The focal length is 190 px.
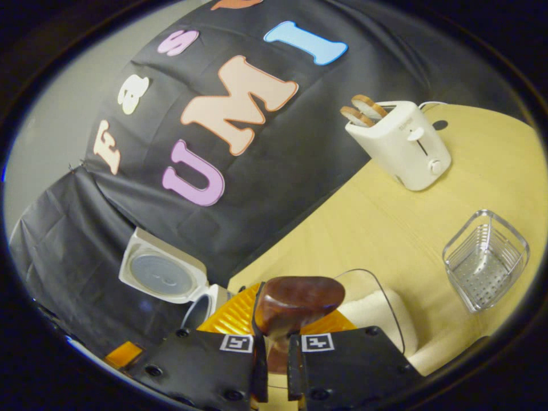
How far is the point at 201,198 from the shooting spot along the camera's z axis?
0.729 metres

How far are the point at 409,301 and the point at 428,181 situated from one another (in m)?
0.235

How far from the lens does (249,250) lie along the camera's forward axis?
2.689 feet

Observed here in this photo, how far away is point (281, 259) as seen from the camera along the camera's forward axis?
567 millimetres

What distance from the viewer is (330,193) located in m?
0.651

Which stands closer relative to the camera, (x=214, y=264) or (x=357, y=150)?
(x=357, y=150)

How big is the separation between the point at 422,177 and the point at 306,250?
366 mm

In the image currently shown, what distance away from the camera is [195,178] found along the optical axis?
68.7 cm

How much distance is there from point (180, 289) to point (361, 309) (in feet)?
1.447

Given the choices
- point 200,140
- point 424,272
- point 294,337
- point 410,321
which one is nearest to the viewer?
point 294,337

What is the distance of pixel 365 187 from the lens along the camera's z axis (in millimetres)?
467

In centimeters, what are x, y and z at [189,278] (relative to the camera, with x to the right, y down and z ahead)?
(-21.5, 20.6, 39.2)

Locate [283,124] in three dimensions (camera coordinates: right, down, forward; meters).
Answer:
(0.030, -0.305, 0.553)

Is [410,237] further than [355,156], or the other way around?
[355,156]

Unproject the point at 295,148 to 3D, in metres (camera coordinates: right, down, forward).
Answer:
(0.073, -0.220, 0.587)

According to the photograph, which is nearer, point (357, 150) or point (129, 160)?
point (357, 150)

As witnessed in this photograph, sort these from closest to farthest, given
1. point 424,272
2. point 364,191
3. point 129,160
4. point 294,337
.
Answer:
1. point 294,337
2. point 424,272
3. point 364,191
4. point 129,160

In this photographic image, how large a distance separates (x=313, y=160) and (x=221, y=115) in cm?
37.3

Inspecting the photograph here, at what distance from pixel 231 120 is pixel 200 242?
0.638 metres

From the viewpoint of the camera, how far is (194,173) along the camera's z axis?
0.676 m

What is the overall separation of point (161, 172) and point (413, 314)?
3.060 ft

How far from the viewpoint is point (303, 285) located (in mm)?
69

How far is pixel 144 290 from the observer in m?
0.381
